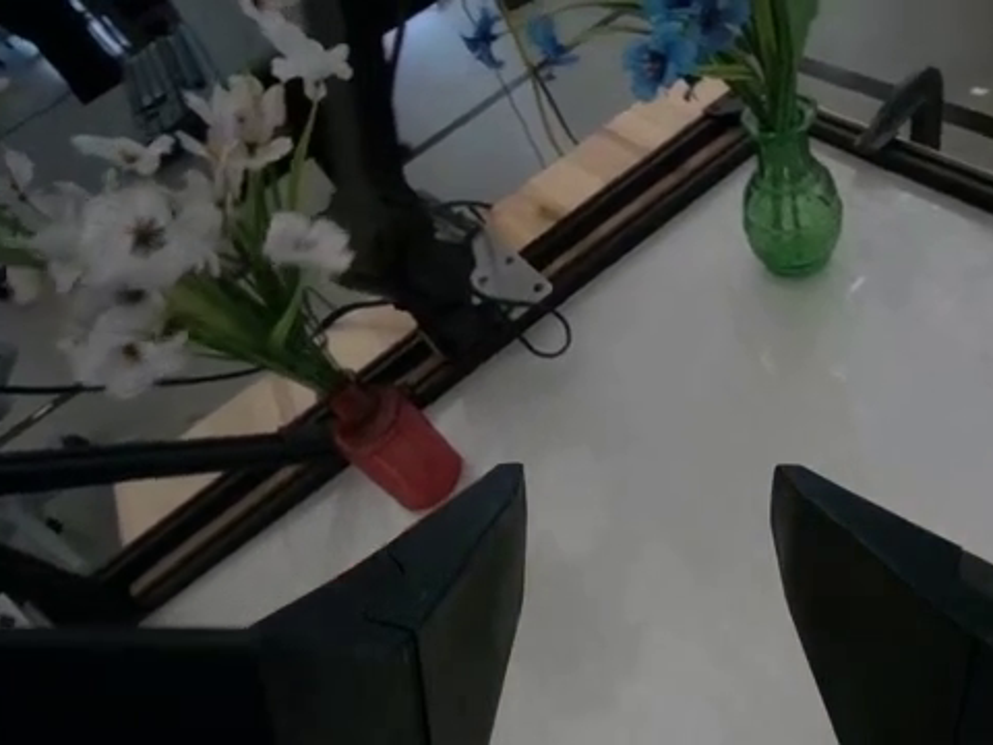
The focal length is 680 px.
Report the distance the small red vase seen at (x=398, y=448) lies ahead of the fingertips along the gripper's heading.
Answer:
Roughly 12.6 in.
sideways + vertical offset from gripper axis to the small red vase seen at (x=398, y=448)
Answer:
It's 5.7 in to the left and 6.1 in down.
